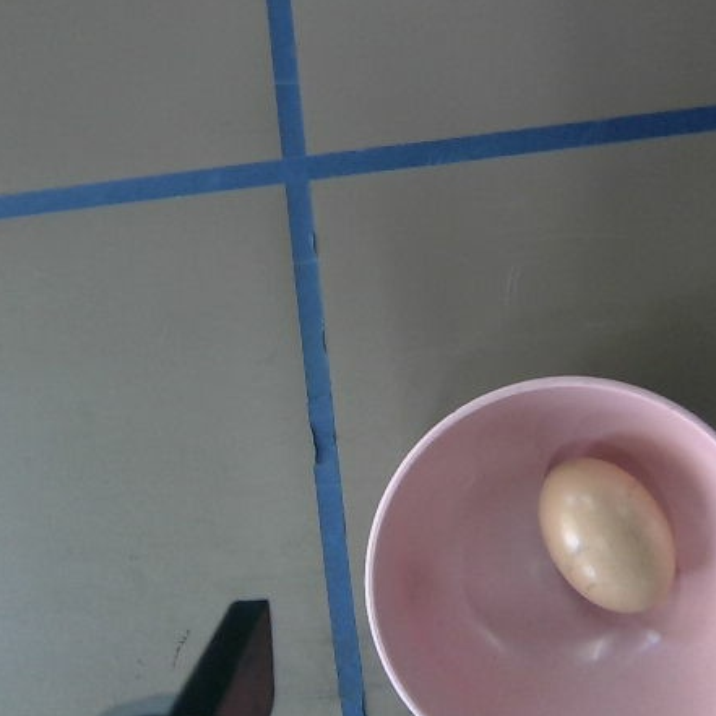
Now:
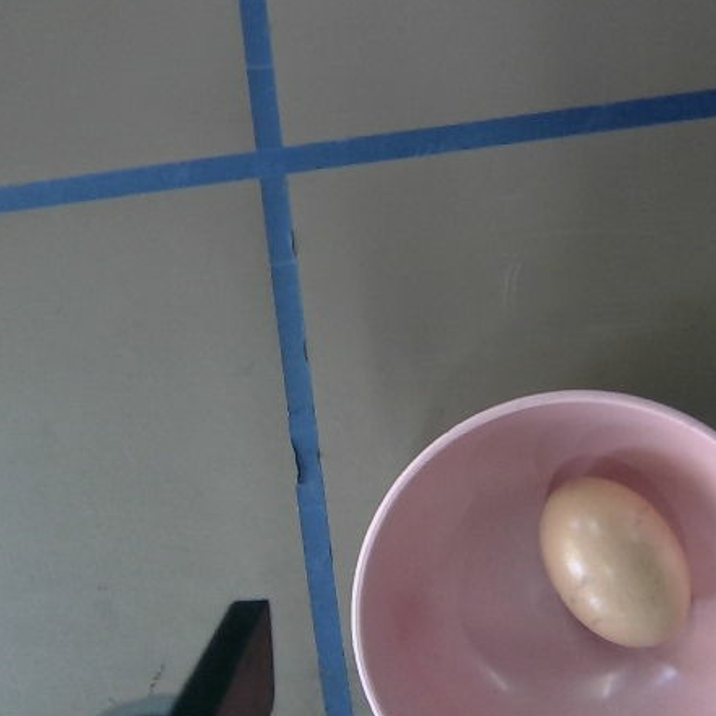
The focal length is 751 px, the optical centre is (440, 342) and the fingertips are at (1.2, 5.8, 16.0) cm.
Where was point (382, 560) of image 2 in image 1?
[391, 535]
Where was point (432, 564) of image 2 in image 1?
[439, 537]
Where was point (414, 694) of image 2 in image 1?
[422, 657]
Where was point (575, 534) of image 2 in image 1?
[571, 509]
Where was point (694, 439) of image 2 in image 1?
[680, 425]
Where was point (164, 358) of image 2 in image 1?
[195, 347]
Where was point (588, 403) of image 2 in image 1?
[581, 388]
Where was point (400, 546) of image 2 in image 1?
[408, 521]
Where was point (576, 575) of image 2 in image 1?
[572, 546]
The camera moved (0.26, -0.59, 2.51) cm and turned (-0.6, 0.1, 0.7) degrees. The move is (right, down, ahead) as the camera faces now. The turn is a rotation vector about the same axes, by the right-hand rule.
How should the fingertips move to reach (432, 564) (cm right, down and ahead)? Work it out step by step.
In image 1: (439, 537)
Lens distortion: small
With the camera's turn undone = (439, 537) rotated by (0.6, -0.1, -0.7) degrees = (440, 529)
Shift in y = 529 − 564 = -35 px
Pixels from centre = 529 − 342 = 187 px
Depth = (focal length × move down − pixels from centre × move ahead) ÷ shift = (751 × (-0.59) − 187 × 2.51) ÷ (-35) = (-443.09 − 469.37) ÷ (-35) = -912.46 ÷ (-35) = 26.1 cm
Right of the camera = (x − centre x) × depth ÷ focal length = (432 − 440) × 26.1 ÷ 751 = -0.3 cm
Down from the camera = (y − centre y) × depth ÷ focal length = (564 − 342) × 26.1 ÷ 751 = 7.7 cm
Offset = (right, down, depth) − fingertips = (-0.3, 7.7, 26.1) − (1.2, 5.8, 16.0) = (-1.5, 1.9, 10.1) cm
Is that point where the fingertips would close? no
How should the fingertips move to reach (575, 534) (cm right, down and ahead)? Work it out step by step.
In image 1: (571, 509)
Lens distortion: small
With the camera's turn undone = (571, 509) rotated by (0.6, -0.1, -0.7) degrees = (571, 499)
Shift in y = 499 − 534 = -35 px
Pixels from centre = 499 − 342 = 157 px
Depth = (focal length × move down − pixels from centre × move ahead) ÷ shift = (751 × (-0.59) − 157 × 2.51) ÷ (-35) = (-443.09 − 394.07) ÷ (-35) = -837.16 ÷ (-35) = 23.9 cm
Right of the camera = (x − centre x) × depth ÷ focal length = (575 − 440) × 23.9 ÷ 751 = 4.3 cm
Down from the camera = (y − centre y) × depth ÷ focal length = (534 − 342) × 23.9 ÷ 751 = 6.1 cm
Offset = (right, down, depth) − fingertips = (4.3, 6.1, 23.9) − (1.2, 5.8, 16.0) = (3.1, 0.3, 7.9) cm
Is that point where the fingertips would close? no
